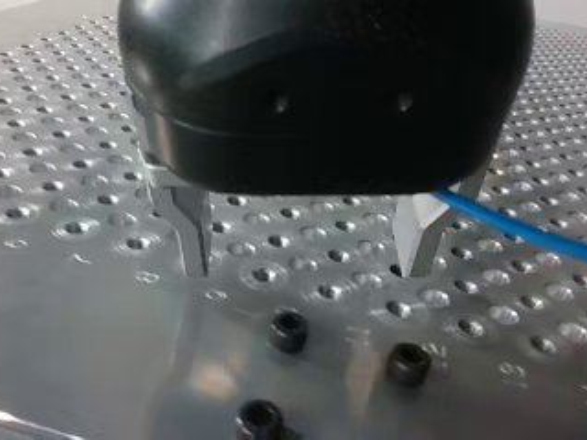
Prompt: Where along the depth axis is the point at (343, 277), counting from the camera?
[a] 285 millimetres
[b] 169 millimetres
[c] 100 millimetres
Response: b

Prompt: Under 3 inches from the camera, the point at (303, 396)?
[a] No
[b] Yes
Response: a

